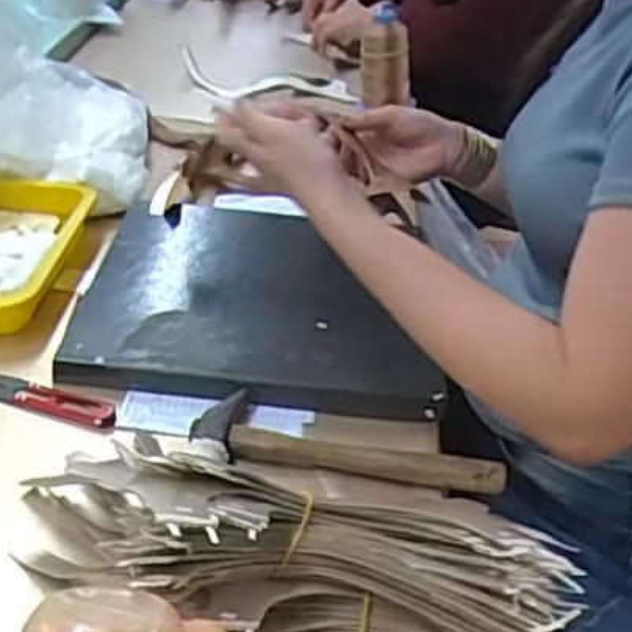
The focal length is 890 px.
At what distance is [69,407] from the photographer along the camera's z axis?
633 mm

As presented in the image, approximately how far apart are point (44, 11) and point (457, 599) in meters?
1.265

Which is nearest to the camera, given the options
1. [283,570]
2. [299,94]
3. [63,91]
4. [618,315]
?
[283,570]

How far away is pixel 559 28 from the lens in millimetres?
759

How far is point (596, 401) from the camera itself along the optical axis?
558 mm

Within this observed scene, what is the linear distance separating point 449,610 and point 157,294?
0.390 m

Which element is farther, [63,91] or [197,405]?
[63,91]

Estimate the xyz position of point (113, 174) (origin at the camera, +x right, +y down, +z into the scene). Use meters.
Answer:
(-0.204, -0.142, 0.895)

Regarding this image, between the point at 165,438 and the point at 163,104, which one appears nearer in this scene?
the point at 165,438

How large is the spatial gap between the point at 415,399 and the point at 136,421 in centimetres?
20.5

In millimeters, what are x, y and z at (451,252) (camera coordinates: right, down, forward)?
(172, -80, 1149)

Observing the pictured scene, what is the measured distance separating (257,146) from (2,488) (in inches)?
11.19

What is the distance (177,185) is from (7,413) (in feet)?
1.143

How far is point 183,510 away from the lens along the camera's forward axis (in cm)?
39.5

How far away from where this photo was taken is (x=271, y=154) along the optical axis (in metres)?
0.600

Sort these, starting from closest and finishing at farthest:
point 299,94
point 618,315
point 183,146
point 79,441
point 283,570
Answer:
point 283,570 < point 618,315 < point 79,441 < point 183,146 < point 299,94

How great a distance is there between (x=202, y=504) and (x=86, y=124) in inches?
26.26

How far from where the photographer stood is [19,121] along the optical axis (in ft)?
2.869

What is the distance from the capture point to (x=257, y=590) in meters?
0.465

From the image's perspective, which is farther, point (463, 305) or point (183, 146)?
point (183, 146)

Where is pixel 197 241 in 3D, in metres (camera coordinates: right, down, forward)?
(-0.111, -0.070, 0.836)

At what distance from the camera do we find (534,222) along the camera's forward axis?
0.675 meters

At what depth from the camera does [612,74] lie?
0.569 metres
